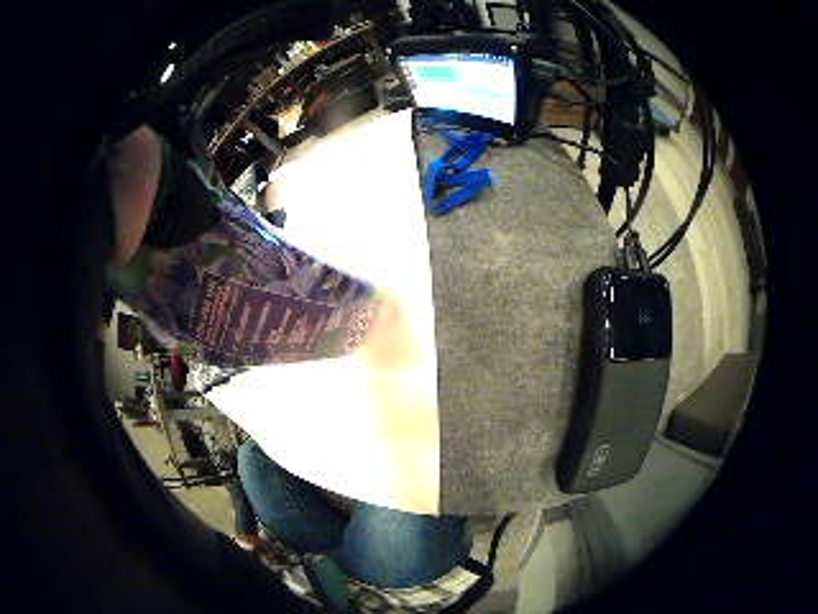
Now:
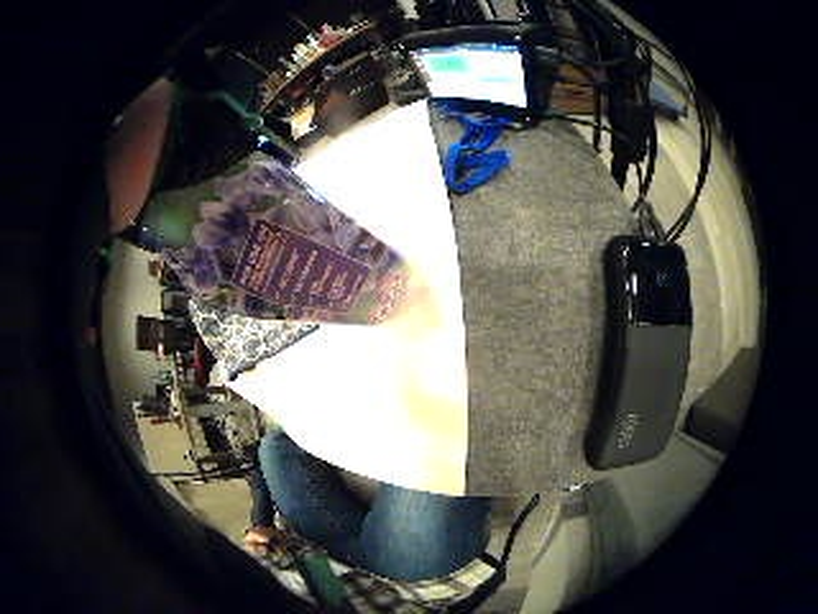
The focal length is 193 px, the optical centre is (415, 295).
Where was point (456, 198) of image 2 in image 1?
[433, 219]
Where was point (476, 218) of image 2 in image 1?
[453, 242]
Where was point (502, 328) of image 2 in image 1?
[475, 358]
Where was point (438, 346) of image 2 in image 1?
[410, 375]
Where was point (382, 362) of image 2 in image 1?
[354, 387]
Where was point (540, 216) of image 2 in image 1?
[520, 242]
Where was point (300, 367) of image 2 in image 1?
[273, 386]
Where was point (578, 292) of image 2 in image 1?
[555, 323]
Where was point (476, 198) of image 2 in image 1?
[454, 220]
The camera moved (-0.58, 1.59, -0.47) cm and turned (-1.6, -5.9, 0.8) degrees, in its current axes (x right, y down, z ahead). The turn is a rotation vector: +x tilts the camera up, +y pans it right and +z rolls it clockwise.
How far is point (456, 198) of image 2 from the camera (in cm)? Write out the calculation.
Match in image 1: (433, 219)
Lens distortion: too large to triangulate
Estimated depth ≈ 14.9 cm
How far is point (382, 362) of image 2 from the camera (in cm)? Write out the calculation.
Match in image 1: (354, 387)
Lens distortion: too large to triangulate
Estimated depth ≈ 15.1 cm
